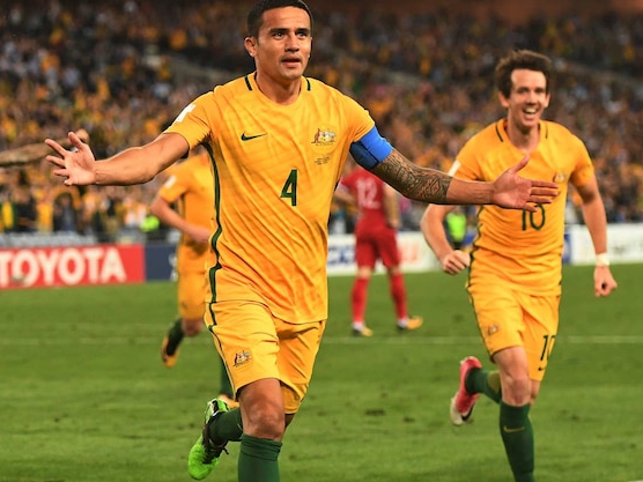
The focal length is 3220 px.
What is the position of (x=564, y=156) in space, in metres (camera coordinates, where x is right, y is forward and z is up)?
(1.38, 18.30, 0.48)

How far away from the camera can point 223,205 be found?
44.7 feet

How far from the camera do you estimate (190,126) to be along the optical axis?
13149 mm

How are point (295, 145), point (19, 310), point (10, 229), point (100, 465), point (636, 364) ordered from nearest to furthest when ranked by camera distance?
point (295, 145) < point (100, 465) < point (636, 364) < point (19, 310) < point (10, 229)

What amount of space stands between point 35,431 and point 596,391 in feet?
22.7

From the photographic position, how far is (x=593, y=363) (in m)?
34.0

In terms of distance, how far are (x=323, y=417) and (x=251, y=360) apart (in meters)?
12.4

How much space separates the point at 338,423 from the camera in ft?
81.2

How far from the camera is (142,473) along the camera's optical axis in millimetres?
19835

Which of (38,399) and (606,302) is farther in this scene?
(606,302)

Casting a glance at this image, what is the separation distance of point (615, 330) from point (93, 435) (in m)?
19.9

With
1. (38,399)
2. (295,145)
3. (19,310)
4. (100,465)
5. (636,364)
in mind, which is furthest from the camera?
(19,310)

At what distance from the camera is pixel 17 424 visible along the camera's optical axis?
2470 centimetres

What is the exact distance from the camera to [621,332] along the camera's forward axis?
41777 millimetres

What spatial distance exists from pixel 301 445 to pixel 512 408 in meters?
5.21

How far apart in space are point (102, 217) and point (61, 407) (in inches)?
1637

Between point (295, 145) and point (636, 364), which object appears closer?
point (295, 145)

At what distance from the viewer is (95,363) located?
1372 inches

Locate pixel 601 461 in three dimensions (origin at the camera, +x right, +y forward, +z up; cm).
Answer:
(180, 2063, -141)

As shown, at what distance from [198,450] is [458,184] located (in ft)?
7.39

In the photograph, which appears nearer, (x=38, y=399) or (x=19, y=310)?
(x=38, y=399)

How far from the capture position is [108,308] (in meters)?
52.7

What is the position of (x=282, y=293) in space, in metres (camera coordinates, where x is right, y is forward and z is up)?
(-0.16, 13.59, -0.22)
